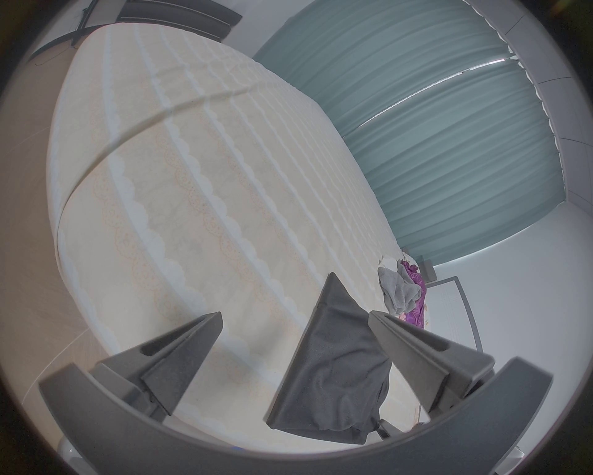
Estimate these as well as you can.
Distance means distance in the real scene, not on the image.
How far off is the spot at pixel (332,161) from the spot at pixel (251,309)? No need to be exact.
Answer:
Approx. 579 millimetres.
Need the farther of the spot at pixel (204,233) and the spot at pixel (291,337) from the camera.
Answer:
The spot at pixel (291,337).
How far do you reckon the spot at pixel (358,376) is from the spot at pixel (204,233)? No need to be exact.
Answer:
Approx. 311 millimetres.
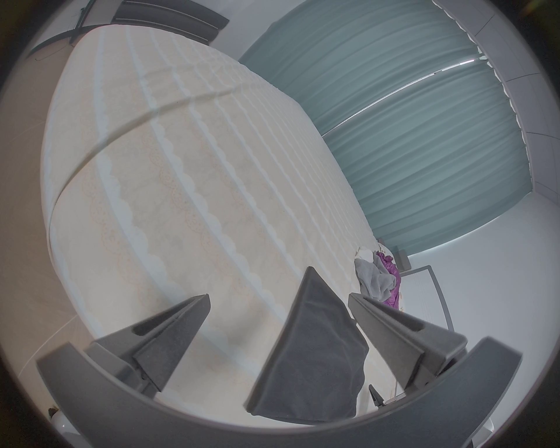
How far off is the spot at pixel (328,264) from the spot at pixel (324,180)? No need to be exact.
Answer:
Approx. 364 millimetres.
Need the farther of the spot at pixel (328,264) and the spot at pixel (376,194) from the camera.
Answer:
The spot at pixel (376,194).
How far do you reckon the spot at pixel (376,194) is from the spot at pixel (247,91)? No need to be exact.
Answer:
Approx. 1514 millimetres.
